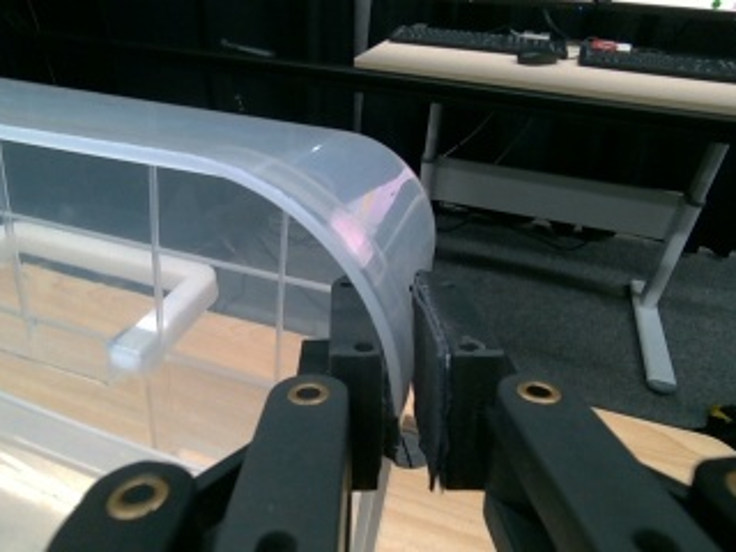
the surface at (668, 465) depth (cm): 38
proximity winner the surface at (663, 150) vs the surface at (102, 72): surface at (102, 72)
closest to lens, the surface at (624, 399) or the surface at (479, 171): surface at (624, 399)
